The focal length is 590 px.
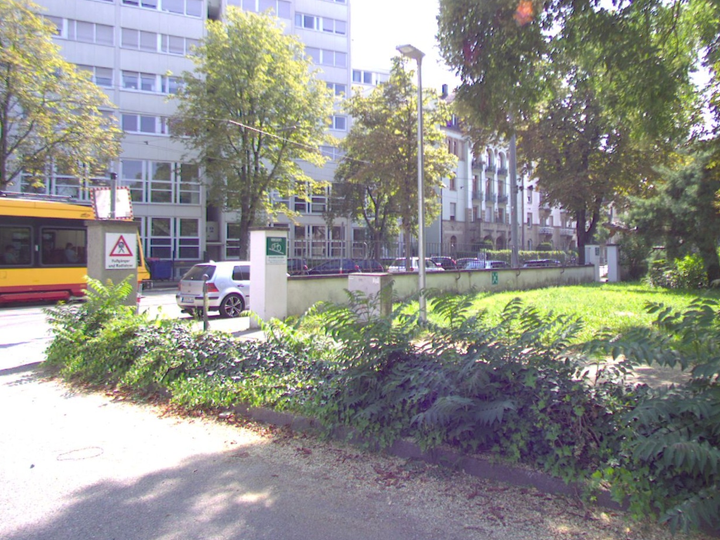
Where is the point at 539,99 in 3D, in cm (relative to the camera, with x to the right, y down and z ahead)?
(252, -232, 791)

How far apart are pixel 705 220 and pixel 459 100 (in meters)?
13.8

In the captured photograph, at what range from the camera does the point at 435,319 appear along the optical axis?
1039cm

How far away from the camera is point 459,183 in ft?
216

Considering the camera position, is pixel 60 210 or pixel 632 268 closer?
pixel 60 210

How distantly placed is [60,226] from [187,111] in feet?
52.5

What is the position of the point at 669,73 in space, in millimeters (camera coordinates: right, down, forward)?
(2478, -1529, 4428)

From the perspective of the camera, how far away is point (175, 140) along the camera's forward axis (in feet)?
110

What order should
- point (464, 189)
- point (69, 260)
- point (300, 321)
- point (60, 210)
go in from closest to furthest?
point (300, 321)
point (60, 210)
point (69, 260)
point (464, 189)

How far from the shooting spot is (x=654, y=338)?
7724 mm

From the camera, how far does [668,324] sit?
8.86 metres

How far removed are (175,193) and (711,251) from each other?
37.8 meters

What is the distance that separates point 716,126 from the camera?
10190 millimetres

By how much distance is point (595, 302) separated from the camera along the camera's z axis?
41.7 ft

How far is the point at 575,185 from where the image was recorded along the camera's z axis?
28592 mm

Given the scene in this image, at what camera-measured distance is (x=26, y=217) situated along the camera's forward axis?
760 inches

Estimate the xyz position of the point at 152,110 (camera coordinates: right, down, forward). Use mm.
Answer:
(-13904, -10553, 40433)

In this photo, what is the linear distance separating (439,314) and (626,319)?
3.37 m

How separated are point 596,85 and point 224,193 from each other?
34.5 meters

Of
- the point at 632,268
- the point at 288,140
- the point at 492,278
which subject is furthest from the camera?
the point at 288,140

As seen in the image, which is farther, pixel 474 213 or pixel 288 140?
pixel 474 213

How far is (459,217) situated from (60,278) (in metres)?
51.0

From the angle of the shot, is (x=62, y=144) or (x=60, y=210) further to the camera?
(x=62, y=144)
